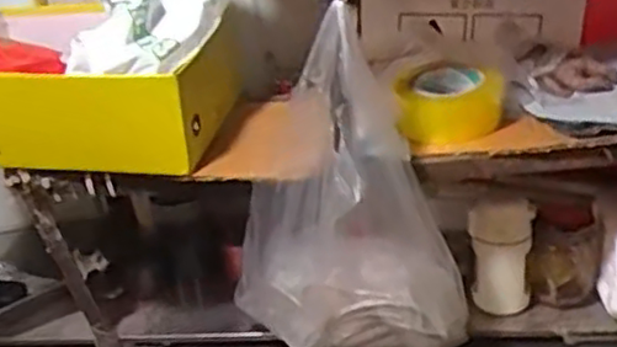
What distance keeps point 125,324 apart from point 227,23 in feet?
1.422

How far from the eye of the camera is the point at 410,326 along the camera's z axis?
854 millimetres

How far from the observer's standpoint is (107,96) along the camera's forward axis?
0.862 m

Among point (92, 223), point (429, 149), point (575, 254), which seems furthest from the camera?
point (92, 223)

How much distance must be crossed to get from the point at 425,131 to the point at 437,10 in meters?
0.207

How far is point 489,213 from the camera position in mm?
1043

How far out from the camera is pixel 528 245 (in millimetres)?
1048

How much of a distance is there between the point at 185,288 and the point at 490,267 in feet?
1.417

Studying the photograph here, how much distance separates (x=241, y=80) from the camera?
1187 mm

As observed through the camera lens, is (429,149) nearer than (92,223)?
Yes

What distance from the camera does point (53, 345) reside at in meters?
1.102

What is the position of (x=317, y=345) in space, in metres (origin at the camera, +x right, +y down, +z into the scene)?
(0.010, 0.194, 0.909)

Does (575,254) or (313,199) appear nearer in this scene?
(313,199)

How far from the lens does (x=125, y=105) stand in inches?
34.17

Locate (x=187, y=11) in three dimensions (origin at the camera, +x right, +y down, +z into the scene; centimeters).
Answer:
(-14.5, -19.4, 99.3)

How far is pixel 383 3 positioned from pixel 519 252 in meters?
0.369

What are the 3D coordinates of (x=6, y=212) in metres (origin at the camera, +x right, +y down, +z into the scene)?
(-0.482, 0.062, 1.307)

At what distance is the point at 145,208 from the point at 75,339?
20.2 centimetres

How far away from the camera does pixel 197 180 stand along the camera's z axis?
910 mm

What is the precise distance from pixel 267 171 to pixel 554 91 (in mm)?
353

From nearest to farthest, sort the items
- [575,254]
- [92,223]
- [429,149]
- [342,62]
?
[342,62] → [429,149] → [575,254] → [92,223]

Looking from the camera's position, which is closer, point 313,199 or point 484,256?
point 313,199

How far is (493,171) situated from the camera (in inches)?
35.58
